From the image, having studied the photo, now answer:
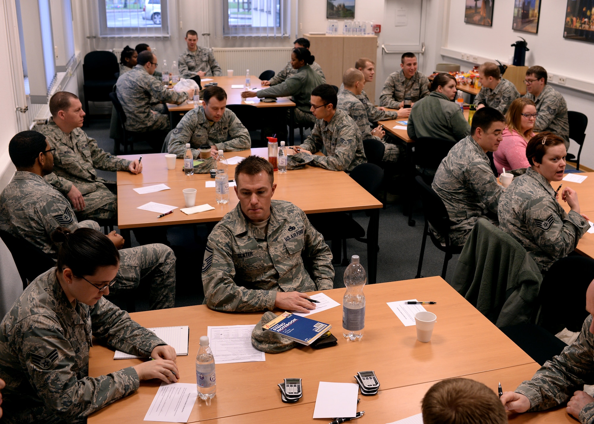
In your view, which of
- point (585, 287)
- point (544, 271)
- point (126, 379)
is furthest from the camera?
point (544, 271)

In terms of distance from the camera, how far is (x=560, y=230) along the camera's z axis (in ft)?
9.89

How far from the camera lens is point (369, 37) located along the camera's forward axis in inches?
395

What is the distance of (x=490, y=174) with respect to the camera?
3762mm

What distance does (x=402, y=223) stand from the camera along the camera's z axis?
554cm

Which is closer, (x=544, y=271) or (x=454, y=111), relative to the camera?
(x=544, y=271)

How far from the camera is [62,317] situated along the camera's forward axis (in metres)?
1.91

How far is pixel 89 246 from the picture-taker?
1.85 metres

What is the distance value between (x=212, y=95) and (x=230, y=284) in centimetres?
286

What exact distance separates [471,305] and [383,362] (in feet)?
2.08

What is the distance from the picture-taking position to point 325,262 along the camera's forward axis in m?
2.81

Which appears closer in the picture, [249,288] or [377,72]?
[249,288]

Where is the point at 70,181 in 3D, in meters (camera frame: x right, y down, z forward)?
(-1.83, -0.25, 4.15)

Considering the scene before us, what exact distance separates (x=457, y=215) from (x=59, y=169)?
3225mm

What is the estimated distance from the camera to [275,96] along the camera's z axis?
7047 mm

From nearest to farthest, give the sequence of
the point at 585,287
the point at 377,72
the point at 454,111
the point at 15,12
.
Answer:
the point at 585,287
the point at 15,12
the point at 454,111
the point at 377,72

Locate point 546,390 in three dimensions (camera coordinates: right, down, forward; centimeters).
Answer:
(86, 62, 177)

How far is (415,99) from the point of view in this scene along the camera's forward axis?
742cm

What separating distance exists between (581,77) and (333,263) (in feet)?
15.4

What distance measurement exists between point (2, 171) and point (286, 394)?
296 cm

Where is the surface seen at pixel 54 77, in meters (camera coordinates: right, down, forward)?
(-3.10, -1.72, 6.58)

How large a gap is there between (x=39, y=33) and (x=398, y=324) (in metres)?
4.44

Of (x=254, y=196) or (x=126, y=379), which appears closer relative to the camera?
(x=126, y=379)
